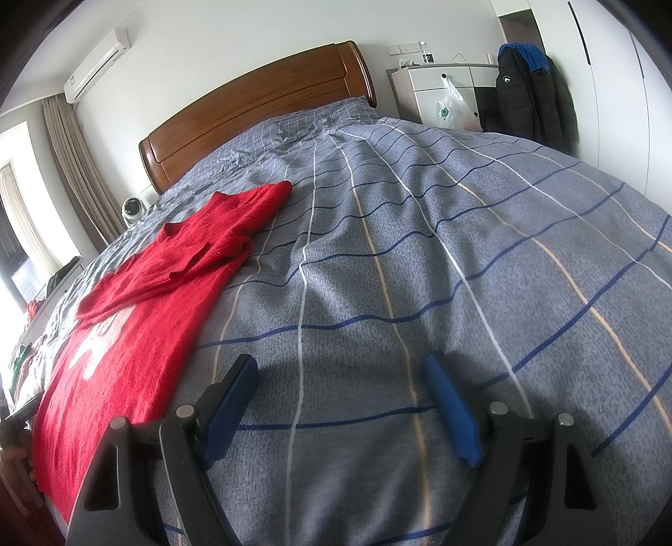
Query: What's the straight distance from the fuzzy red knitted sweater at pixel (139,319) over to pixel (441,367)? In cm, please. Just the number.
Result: 22.2
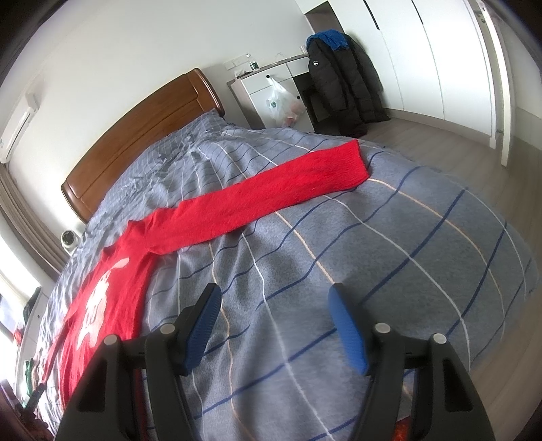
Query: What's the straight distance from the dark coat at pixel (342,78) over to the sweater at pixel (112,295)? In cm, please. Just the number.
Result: 181.8
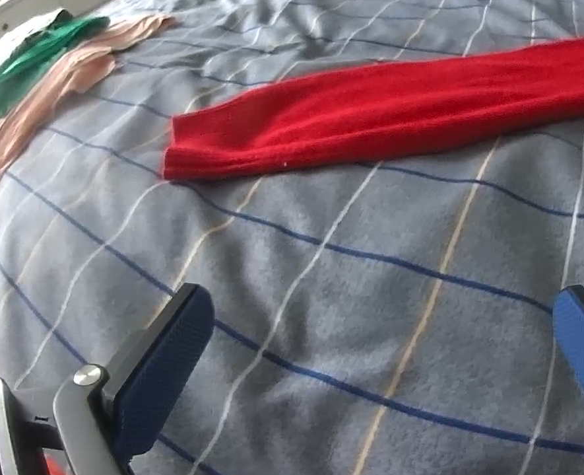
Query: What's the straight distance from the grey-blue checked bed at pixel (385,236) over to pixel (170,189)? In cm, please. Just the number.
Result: 10.9
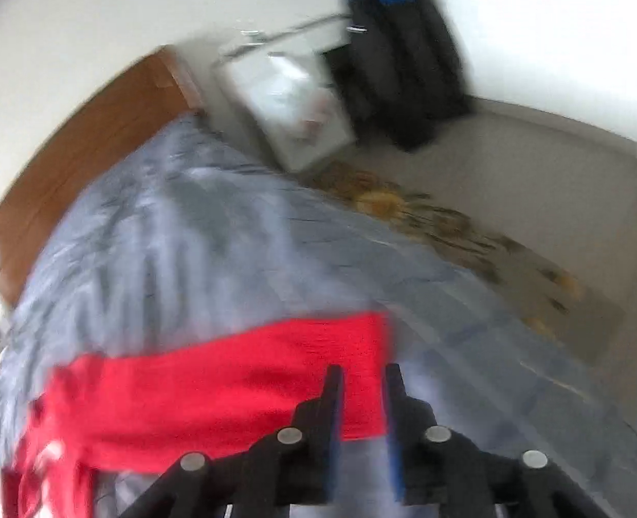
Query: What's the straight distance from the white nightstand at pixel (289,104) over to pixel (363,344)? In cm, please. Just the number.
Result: 141.4
